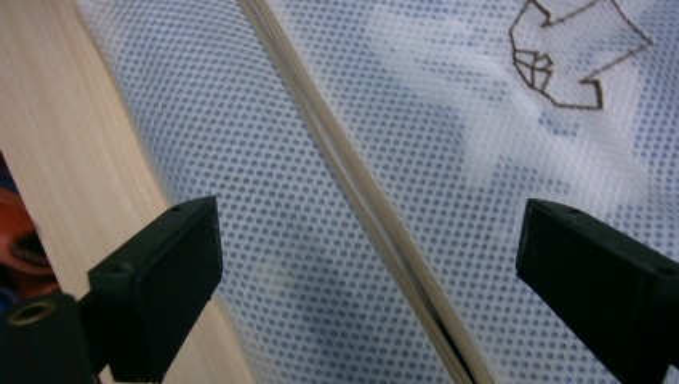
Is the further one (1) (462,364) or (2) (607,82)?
(2) (607,82)

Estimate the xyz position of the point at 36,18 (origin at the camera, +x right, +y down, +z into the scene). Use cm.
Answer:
(-15.9, -9.1, 18.3)

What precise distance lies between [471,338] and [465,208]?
0.055 meters

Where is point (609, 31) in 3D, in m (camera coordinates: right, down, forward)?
(0.134, -0.080, 0.171)

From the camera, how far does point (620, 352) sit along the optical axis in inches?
2.65

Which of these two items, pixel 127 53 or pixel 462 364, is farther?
pixel 127 53

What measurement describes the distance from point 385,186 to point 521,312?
3.12 inches

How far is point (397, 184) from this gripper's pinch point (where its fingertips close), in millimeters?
50

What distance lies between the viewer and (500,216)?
15.6cm

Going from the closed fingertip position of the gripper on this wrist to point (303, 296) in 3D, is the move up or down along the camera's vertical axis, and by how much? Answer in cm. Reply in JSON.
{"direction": "down", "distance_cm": 3.9}

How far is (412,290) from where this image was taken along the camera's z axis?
0.491 feet

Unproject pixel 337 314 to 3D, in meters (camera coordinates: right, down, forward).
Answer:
(-0.001, 0.052, 0.148)

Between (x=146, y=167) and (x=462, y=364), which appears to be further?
(x=146, y=167)

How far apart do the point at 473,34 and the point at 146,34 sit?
16.0 centimetres

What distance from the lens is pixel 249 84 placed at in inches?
6.36

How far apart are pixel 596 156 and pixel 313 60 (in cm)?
14.1

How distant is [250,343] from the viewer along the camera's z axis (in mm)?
151

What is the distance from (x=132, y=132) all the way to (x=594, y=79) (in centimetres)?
22.9

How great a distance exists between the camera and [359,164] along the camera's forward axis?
6.30 inches

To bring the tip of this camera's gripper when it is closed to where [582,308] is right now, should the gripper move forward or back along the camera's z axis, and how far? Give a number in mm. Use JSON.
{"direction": "back", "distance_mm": 36}

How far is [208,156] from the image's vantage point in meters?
0.154

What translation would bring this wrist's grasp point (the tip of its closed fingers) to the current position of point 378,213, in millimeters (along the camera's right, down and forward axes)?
(9, 3, 43)

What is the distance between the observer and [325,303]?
5.87 inches

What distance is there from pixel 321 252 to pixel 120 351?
0.095 meters

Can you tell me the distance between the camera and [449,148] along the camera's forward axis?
0.532ft
